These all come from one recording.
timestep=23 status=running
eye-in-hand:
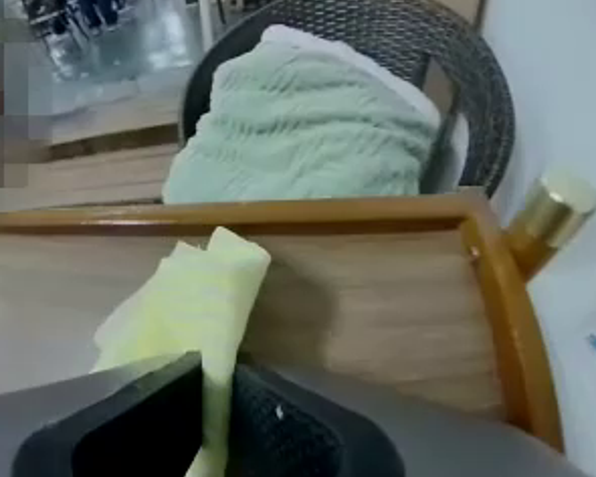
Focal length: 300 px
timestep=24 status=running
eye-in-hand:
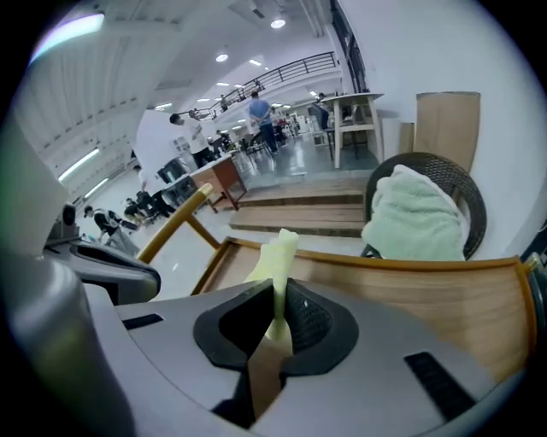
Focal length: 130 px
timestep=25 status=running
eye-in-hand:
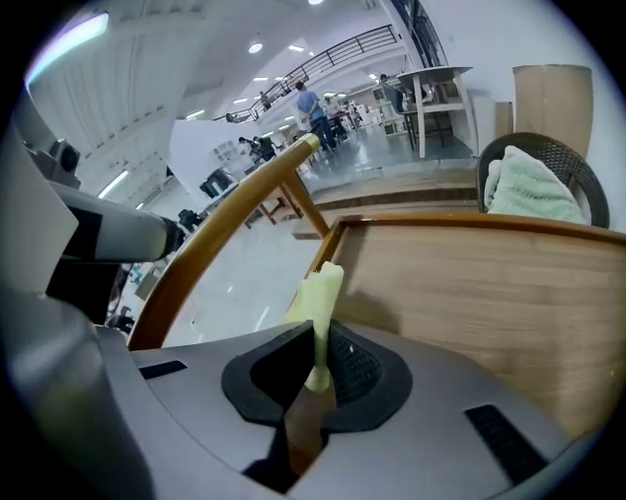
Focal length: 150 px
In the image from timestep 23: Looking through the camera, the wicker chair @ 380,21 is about 47.9 centimetres away.
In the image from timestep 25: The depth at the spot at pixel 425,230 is 15.2 centimetres.
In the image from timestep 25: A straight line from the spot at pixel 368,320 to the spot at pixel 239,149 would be 568.0 centimetres long.
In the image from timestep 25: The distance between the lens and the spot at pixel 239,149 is 404.5 centimetres.
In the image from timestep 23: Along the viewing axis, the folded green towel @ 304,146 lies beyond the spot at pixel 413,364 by 27.6 centimetres.
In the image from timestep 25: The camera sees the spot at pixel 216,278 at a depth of 196.6 centimetres.
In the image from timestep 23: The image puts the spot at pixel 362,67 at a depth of 47.6 centimetres.
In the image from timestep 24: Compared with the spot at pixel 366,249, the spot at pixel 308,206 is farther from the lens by 79.0 centimetres.
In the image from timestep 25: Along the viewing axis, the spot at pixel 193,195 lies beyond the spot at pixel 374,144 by 125.4 centimetres.
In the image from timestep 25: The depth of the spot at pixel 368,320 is 13.0 centimetres.
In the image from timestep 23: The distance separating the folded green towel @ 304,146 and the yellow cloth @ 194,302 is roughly 30.8 centimetres.
